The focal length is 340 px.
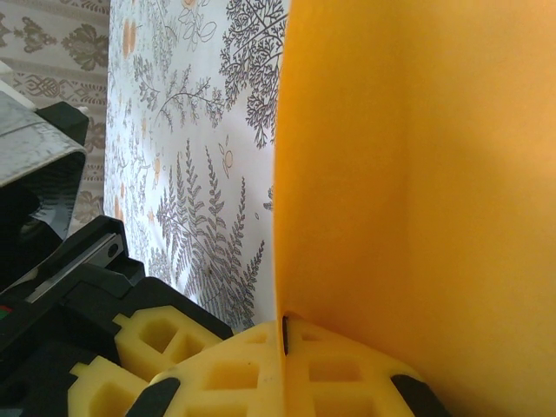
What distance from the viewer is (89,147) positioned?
0.600 m

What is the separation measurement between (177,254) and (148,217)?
87 mm

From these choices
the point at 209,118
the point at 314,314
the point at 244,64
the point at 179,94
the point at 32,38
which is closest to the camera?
the point at 314,314

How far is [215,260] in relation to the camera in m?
0.162

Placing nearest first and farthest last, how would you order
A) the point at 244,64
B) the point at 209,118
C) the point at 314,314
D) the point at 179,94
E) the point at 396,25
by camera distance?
1. the point at 396,25
2. the point at 314,314
3. the point at 244,64
4. the point at 209,118
5. the point at 179,94

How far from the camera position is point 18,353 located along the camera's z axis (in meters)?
0.095

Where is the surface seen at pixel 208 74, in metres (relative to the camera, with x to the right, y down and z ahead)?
(-0.035, -0.065, 0.164)

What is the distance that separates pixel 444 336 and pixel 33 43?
0.648 m

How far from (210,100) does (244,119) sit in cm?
3.9

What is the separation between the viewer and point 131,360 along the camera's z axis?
0.103 metres

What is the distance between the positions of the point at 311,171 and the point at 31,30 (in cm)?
60.6

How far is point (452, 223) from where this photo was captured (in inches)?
2.44

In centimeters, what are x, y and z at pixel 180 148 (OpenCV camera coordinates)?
(-6.1, -3.6, 20.5)

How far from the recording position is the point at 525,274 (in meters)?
0.053

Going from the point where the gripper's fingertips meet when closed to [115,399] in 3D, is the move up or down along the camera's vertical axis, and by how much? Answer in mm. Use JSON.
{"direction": "down", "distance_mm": 18}

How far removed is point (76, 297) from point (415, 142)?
10.7cm

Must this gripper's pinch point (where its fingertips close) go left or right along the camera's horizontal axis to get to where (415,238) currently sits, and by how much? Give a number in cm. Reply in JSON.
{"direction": "right", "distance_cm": 2.6}

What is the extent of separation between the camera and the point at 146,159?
0.924 feet

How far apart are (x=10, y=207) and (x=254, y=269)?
0.255 ft

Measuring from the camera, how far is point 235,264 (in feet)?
0.471

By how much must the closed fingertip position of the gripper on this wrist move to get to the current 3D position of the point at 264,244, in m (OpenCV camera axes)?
(-0.007, -0.023, 0.030)

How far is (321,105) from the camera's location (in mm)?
79

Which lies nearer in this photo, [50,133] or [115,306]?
[50,133]

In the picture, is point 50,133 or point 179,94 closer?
point 50,133

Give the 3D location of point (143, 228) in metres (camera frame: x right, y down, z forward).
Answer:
(-0.121, 0.017, 0.298)

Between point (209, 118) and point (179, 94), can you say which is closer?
point (209, 118)

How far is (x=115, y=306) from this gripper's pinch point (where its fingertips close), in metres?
0.056
